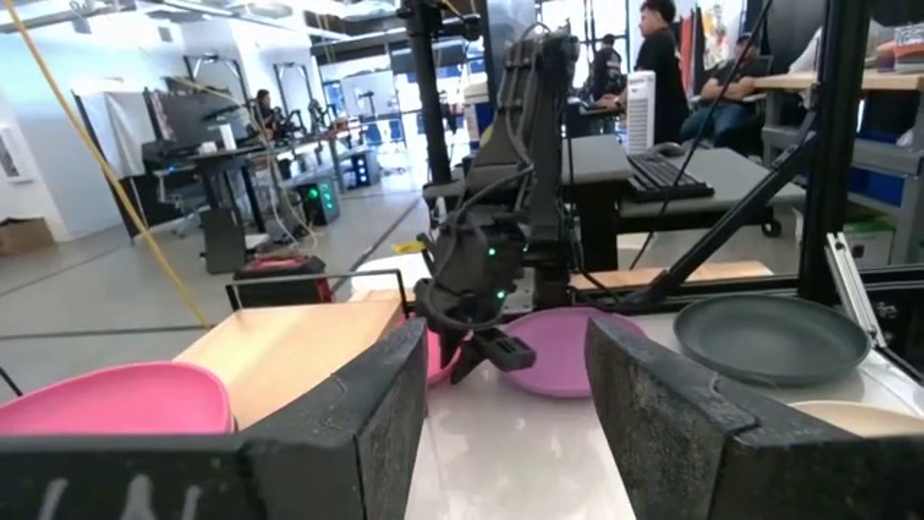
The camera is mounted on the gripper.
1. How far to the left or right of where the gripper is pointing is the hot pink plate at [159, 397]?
0.210 m left
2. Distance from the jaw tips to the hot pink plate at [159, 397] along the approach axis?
0.156 m
